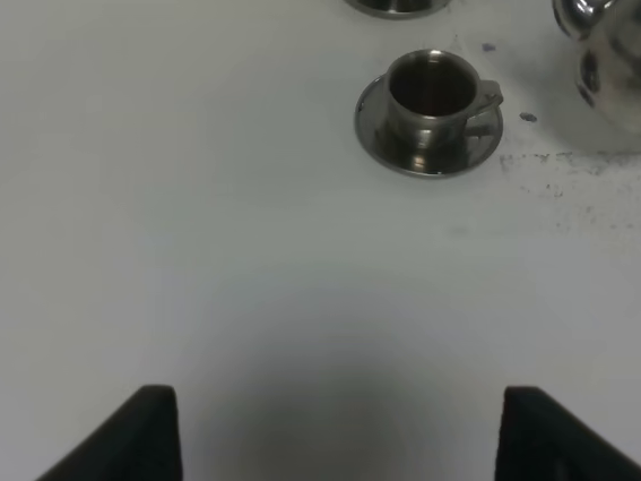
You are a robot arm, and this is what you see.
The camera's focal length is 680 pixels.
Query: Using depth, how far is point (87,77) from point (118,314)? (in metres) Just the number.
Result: 0.187
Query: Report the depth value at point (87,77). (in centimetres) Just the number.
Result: 48.0
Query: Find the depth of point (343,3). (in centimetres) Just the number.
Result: 52.1
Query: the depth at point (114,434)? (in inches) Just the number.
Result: 3.9
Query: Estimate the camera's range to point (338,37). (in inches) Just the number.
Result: 19.8
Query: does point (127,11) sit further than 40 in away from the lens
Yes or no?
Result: No.
